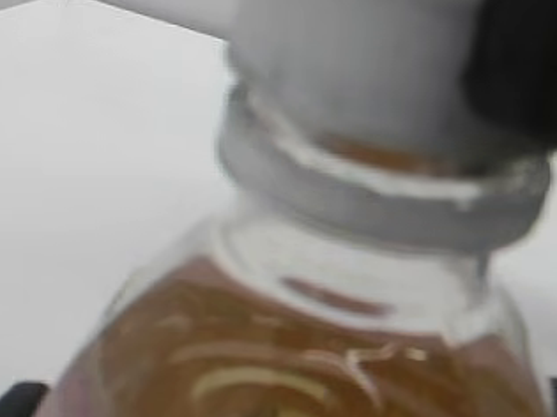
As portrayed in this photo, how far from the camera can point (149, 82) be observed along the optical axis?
1.865ft

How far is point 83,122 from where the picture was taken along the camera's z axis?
0.49m

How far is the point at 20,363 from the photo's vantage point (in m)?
0.31

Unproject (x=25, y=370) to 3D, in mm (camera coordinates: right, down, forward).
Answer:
(-89, 57, 308)

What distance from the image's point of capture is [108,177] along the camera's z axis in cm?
44.3

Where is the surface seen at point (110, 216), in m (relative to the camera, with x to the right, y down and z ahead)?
(-0.079, 0.004, 0.409)

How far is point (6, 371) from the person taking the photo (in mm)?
305

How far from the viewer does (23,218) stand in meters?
0.40

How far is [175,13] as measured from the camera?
2.227ft

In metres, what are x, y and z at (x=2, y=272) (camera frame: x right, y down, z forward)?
(-0.112, 0.026, 0.355)

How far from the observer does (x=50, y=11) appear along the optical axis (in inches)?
25.73

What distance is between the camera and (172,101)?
546mm
